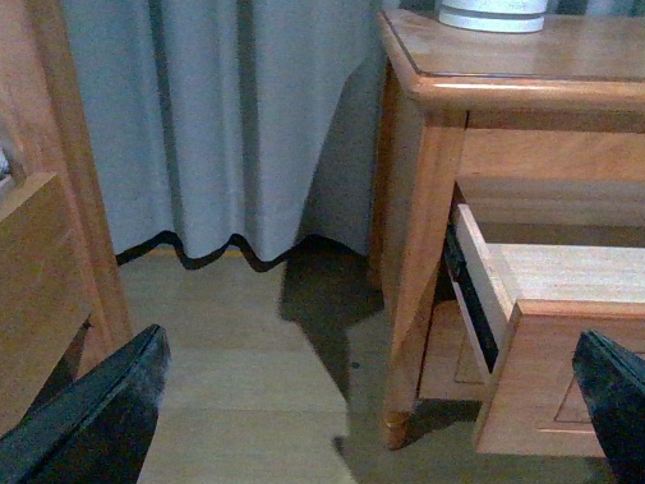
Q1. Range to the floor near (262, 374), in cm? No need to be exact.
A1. The camera is 77 cm from the floor near (262, 374).

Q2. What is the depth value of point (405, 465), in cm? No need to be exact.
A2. I'd say 64 cm.

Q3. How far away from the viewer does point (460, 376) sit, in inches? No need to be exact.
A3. The depth is 23 in.

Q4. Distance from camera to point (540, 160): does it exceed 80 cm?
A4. no

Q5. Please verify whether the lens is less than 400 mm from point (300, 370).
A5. no

